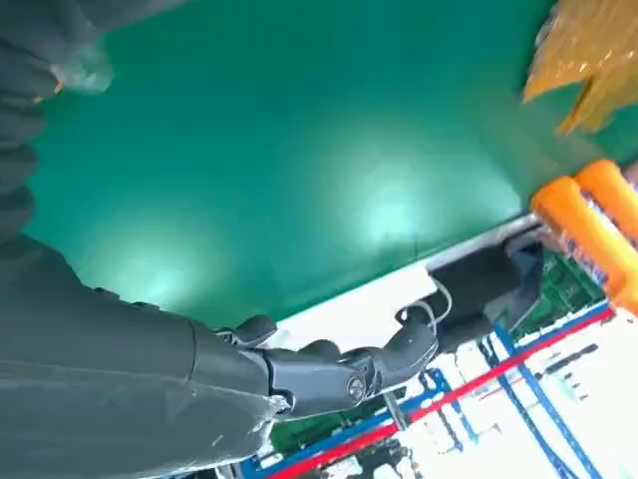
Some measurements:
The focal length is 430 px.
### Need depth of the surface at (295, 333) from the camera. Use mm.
812 mm

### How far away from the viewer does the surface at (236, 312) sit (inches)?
25.6 in

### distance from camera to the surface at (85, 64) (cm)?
22.5 cm

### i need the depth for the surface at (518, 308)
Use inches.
39.0 in

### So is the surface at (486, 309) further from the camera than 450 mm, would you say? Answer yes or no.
Yes

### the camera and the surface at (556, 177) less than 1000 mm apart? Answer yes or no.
Yes

